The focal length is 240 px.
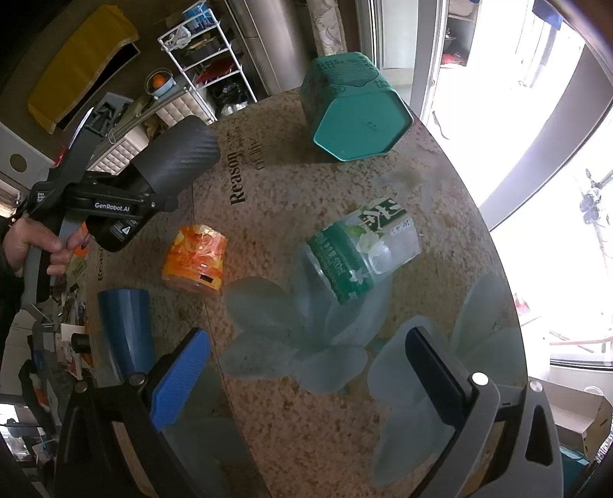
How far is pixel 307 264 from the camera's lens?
0.231 m

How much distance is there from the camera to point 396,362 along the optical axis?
0.631 feet

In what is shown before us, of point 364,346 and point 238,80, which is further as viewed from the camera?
point 238,80

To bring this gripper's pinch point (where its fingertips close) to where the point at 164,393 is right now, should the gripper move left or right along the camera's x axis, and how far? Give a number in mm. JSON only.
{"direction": "left", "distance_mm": 54}

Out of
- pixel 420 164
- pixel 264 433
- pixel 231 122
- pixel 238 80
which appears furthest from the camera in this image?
pixel 238 80

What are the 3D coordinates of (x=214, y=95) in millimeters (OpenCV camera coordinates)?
(-640, -1120, 1197)

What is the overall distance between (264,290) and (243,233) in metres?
0.070

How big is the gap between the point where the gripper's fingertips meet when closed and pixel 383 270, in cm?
7.3

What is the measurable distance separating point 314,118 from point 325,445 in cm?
32.2

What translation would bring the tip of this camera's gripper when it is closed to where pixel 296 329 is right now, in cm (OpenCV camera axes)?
(-1.3, 2.9, 8.9)

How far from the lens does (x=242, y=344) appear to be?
22.4 centimetres

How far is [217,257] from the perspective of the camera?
0.696 feet

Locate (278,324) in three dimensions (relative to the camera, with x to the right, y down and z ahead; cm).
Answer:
(-3.0, 6.1, 22.2)

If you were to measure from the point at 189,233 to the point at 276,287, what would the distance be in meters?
0.102

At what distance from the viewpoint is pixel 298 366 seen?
0.686 feet

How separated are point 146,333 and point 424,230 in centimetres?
33.7

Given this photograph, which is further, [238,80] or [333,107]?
[238,80]

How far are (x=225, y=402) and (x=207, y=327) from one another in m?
0.088

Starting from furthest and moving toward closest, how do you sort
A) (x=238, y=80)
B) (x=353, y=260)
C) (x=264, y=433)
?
(x=238, y=80), (x=264, y=433), (x=353, y=260)

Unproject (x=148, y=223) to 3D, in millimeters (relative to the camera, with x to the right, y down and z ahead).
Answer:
(-244, -57, 295)

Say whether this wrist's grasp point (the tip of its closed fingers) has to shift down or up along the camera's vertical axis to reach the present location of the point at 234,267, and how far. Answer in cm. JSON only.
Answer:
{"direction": "up", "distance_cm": 3.0}

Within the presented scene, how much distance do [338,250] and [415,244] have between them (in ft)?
0.198

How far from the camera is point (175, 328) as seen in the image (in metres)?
0.244

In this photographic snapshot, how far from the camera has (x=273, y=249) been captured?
24.2 cm

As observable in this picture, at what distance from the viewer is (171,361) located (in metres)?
0.077

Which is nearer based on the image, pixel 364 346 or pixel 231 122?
pixel 364 346

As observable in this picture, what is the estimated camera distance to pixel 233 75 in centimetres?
107.1
